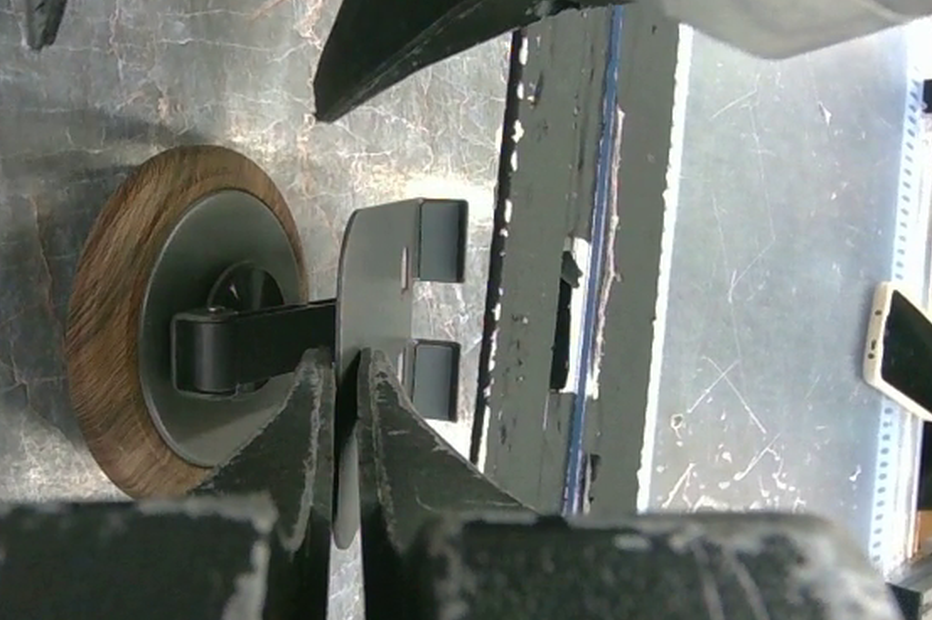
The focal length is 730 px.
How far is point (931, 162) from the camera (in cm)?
62.3
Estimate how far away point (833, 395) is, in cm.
51.4
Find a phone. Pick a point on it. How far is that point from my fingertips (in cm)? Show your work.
Where the fingertips would meet: pixel (354, 368), depth ≈ 14.9 cm
Phone: pixel (905, 349), depth ≈ 56.5 cm
Ahead = object depth - fingertip depth = 56.5 - 14.9 = 41.6 cm
Right of the fingertips ≈ 42.6 cm
Down from the fingertips ≈ 3.8 cm
Distance = √(ahead² + right² + down²) = √(41.6² + 42.6² + 3.8²) = 59.7 cm
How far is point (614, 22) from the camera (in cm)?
33.7
